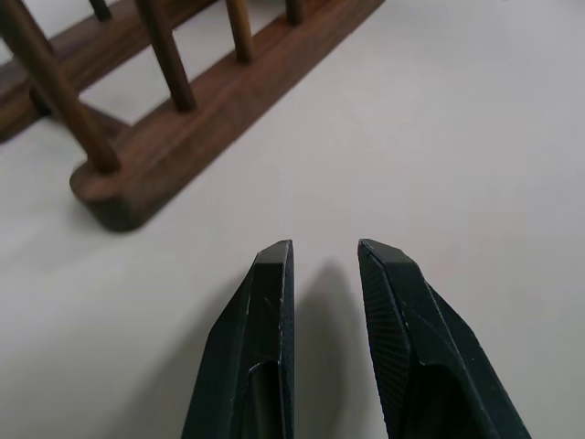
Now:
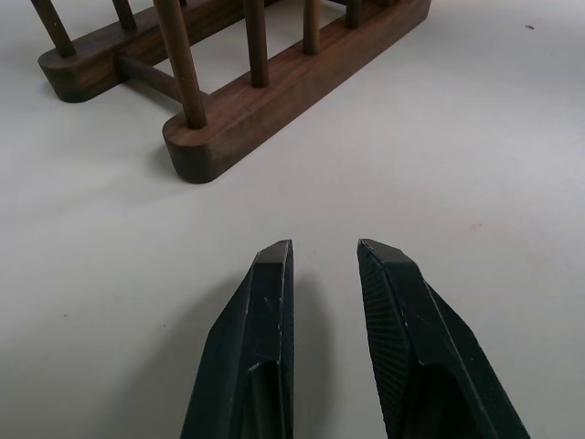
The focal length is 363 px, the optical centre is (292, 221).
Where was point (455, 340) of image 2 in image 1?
on the gripper
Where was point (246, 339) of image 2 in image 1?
on the gripper
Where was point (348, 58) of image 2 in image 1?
[293, 60]
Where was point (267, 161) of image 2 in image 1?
[205, 195]
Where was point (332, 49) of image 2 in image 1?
[270, 54]
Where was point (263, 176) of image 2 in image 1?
[200, 215]
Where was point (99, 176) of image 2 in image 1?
[14, 235]
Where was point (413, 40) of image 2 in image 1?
[370, 29]
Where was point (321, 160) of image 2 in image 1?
[266, 187]
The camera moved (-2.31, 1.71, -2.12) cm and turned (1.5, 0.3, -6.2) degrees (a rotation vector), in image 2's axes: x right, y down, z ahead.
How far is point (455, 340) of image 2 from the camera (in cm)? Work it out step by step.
In image 1: it moves with the camera, so can't triangulate
Depth by eye ≈ 6.3 cm
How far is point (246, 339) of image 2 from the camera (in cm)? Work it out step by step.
In image 1: it moves with the camera, so can't triangulate
Depth by eye ≈ 6.4 cm
